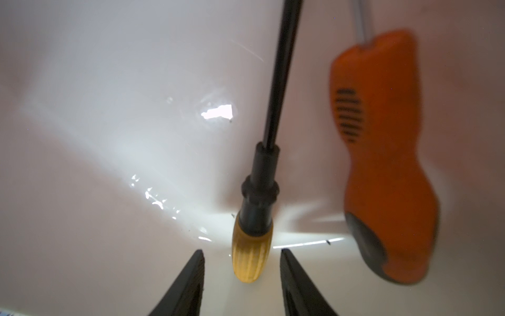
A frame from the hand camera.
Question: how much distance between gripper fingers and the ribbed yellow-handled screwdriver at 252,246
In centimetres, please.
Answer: 0.7

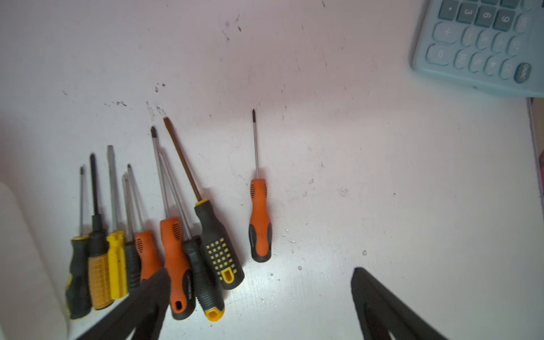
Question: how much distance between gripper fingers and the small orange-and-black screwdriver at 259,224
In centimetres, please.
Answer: 10.4

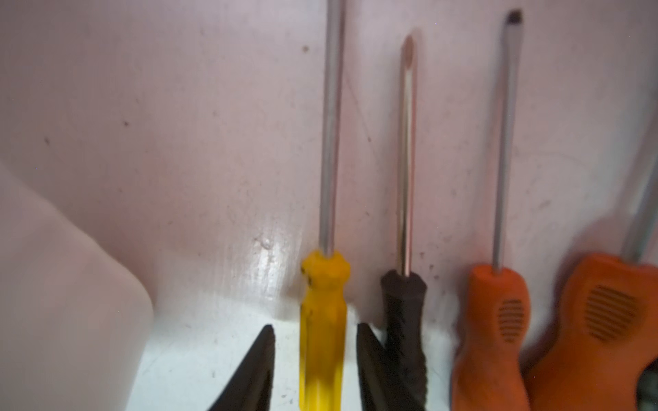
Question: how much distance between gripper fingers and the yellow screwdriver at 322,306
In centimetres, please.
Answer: 2.2

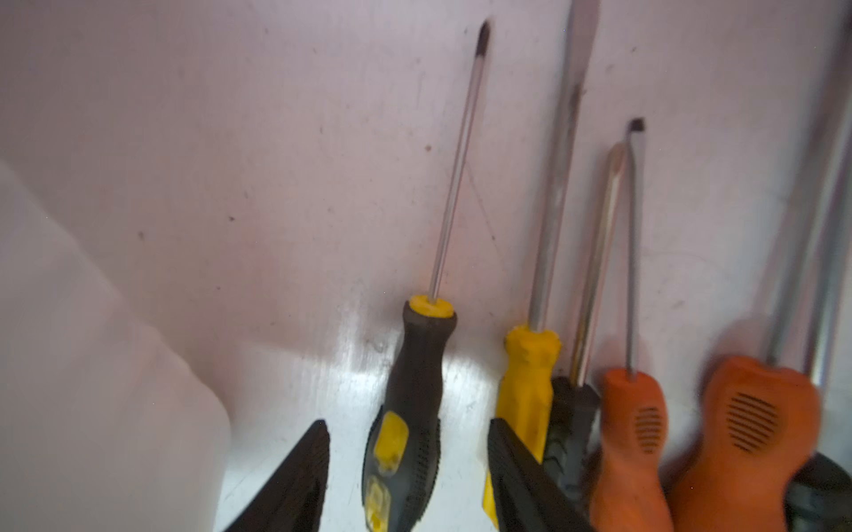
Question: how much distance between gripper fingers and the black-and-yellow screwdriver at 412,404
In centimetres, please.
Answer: 1.2

